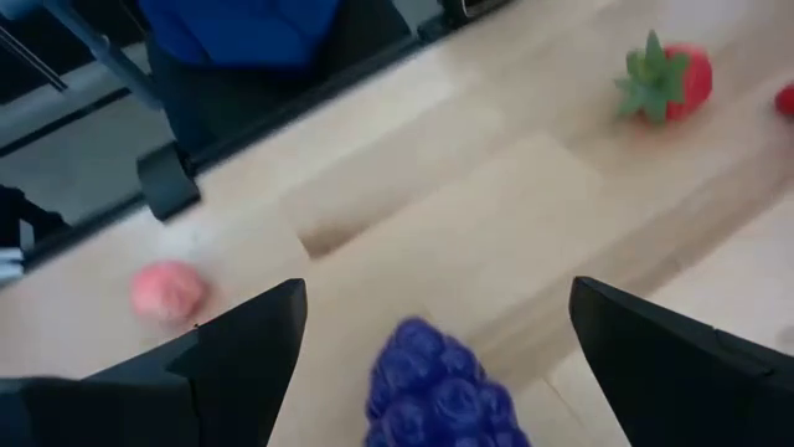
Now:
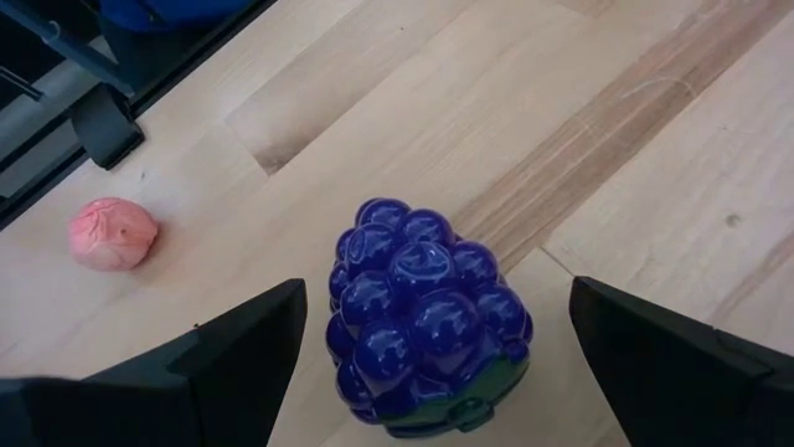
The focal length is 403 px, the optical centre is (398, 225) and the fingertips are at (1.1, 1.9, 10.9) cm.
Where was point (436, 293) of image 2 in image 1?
[465, 430]
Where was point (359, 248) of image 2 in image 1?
[401, 371]
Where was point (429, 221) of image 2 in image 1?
[459, 355]
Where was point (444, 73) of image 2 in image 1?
[480, 201]
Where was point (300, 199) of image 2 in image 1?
[339, 290]
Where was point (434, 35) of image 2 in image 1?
[477, 165]
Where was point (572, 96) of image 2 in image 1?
[585, 245]
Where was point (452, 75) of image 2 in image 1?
[487, 204]
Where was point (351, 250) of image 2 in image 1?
[394, 370]
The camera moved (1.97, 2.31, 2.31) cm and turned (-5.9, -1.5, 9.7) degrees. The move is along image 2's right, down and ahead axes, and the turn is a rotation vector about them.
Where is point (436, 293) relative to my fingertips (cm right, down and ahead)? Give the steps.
In image 1: (465, 430)
Lens distortion: small
Without the rotation = (465, 430) rotated by (5.9, 1.5, -9.7) degrees = (502, 367)
Shift in y = 367 - 293 = 74 px
Pixels from centre = 367 - 225 = 142 px
Depth = (focal length × move down - pixels from centre × move ahead) / shift = (403 × 2.31 - 142 × 2.31) / 74 = (930.93 - 328.02) / 74 = 602.91 / 74 = 8.1 cm
Right of the camera = (x - centre x) × depth / focal length = (436 - 398) × 8.1 / 403 = 0.8 cm
Down from the camera = (y - centre y) × depth / focal length = (293 - 225) × 8.1 / 403 = 1.4 cm
From the fingertips = (right, down, depth) - fingertips = (0.8, 1.4, 8.1) - (1.1, 1.9, 10.9) = (-0.3, -0.5, -2.8) cm
Between the fingers? maybe
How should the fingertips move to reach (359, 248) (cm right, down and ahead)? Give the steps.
In image 1: (401, 371)
Lens distortion: small
Without the rotation = (401, 371) rotated by (5.9, 1.5, -9.7) degrees = (432, 323)
Shift in y = 323 - 248 = 75 px
Pixels from centre = 323 - 225 = 98 px
Depth = (focal length × move down - pixels from centre × move ahead) / shift = (403 × 2.31 - 98 × 2.31) / 75 = (930.93 - 226.38) / 75 = 704.55 / 75 = 9.4 cm
Right of the camera = (x - centre x) × depth / focal length = (359 - 398) × 9.4 / 403 = -0.9 cm
Down from the camera = (y - centre y) × depth / focal length = (248 - 225) × 9.4 / 403 = 0.5 cm
From the fingertips = (right, down, depth) - fingertips = (-0.9, 0.5, 9.4) - (1.1, 1.9, 10.9) = (-2.0, -1.4, -1.5) cm
Between the fingers? maybe
